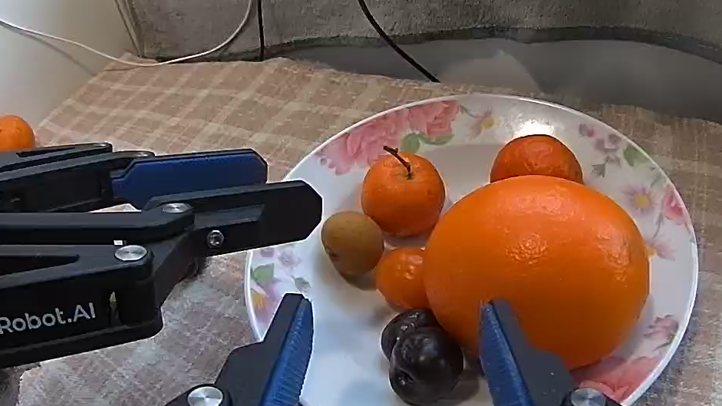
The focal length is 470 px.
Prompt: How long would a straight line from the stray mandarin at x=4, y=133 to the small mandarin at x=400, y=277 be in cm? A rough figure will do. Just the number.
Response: 39

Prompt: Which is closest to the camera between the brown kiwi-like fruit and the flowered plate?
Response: flowered plate

